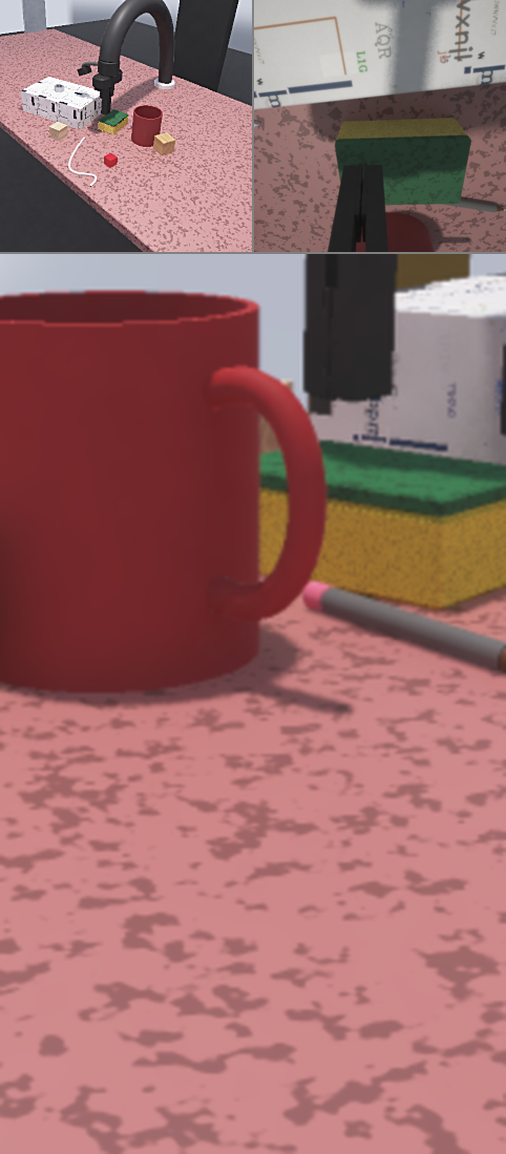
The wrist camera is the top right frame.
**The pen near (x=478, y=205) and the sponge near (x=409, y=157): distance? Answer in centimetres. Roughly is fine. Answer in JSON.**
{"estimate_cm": 11}

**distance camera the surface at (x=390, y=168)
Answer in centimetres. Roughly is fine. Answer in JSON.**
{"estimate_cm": 15}

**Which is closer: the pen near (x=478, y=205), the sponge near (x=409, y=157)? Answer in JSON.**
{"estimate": "sponge"}

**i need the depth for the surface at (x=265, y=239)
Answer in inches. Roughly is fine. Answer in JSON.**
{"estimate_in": 10}

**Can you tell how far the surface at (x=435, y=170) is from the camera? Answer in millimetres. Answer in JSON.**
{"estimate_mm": 155}

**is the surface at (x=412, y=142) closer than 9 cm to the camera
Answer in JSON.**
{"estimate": false}

